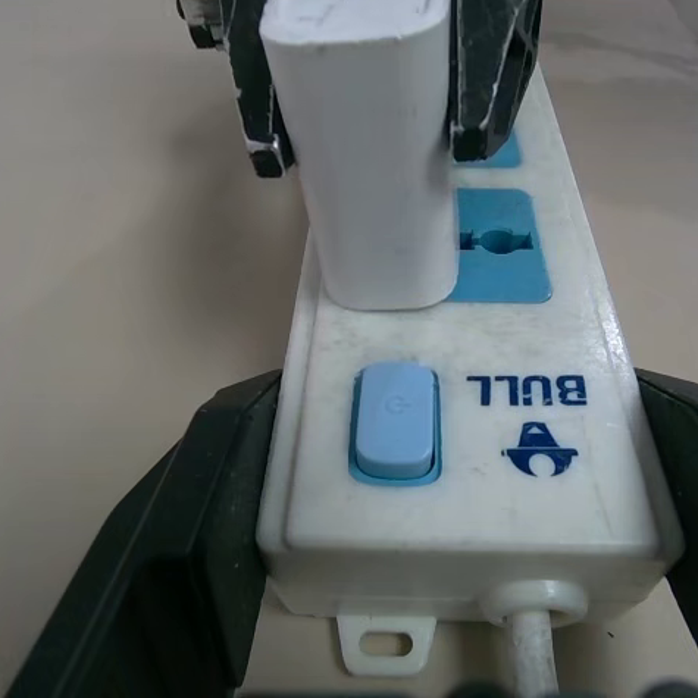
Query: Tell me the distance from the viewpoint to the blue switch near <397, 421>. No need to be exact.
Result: ~8cm
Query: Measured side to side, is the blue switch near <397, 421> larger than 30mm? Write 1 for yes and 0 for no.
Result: 0
